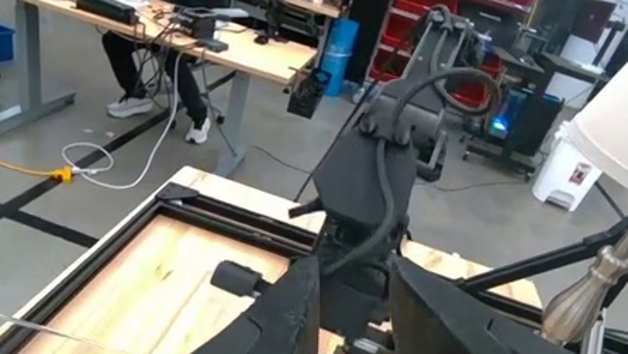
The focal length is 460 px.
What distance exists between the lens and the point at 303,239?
0.821 metres

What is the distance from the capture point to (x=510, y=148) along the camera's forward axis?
168.46 inches

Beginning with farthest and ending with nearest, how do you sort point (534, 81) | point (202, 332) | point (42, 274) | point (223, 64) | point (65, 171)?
point (534, 81) → point (65, 171) → point (223, 64) → point (42, 274) → point (202, 332)

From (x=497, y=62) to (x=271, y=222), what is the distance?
4105 millimetres

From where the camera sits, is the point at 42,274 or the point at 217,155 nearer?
the point at 42,274

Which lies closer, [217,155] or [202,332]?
[202,332]

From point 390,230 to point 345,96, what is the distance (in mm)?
4780

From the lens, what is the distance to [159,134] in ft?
10.037

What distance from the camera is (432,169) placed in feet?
1.180

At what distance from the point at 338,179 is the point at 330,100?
14.740 feet

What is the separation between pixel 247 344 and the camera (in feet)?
0.209

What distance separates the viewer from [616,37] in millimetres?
3786

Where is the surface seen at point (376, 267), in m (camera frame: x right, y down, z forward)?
(0.042, 0.061, 0.306)

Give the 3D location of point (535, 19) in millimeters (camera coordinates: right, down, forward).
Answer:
(2083, -1477, 4335)

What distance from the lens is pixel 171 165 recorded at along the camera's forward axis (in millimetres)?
2755

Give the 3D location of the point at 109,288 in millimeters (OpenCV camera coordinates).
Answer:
(-284, 154, 622)

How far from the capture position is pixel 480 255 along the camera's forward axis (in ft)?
8.941

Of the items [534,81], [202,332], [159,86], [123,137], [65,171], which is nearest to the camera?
[202,332]

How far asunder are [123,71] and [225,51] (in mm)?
1246

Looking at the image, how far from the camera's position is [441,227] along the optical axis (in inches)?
115.21

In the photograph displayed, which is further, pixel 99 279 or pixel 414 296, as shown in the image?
pixel 99 279

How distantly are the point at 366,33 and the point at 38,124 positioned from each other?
3192 millimetres

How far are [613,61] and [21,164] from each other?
4.390 m
